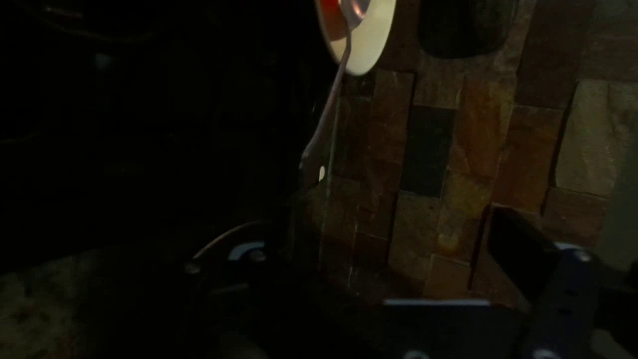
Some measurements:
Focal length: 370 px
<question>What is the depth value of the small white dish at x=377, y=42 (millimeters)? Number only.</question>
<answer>233</answer>
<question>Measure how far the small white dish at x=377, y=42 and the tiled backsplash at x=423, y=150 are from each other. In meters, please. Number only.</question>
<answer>0.191</answer>
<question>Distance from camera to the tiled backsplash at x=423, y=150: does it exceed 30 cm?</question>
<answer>Yes</answer>
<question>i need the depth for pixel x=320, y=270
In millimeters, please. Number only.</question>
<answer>495</answer>
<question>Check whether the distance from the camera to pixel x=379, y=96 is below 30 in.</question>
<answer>Yes</answer>
